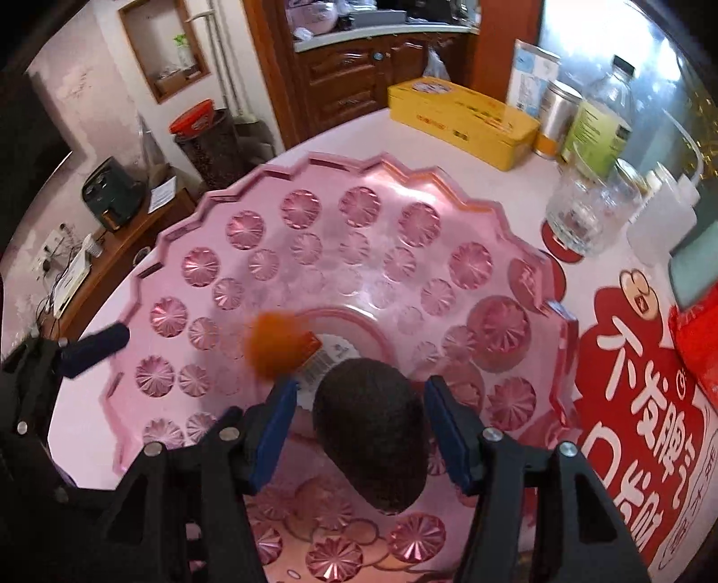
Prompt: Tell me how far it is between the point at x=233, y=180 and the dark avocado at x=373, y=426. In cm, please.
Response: The distance is about 126.0 cm.

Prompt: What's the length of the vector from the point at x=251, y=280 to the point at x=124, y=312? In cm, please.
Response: Roughly 10.0 cm in a straight line.

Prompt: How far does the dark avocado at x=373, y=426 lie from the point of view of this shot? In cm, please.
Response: Depth: 10.6 cm.

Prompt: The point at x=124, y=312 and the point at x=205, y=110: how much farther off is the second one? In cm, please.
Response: by 58.1 cm

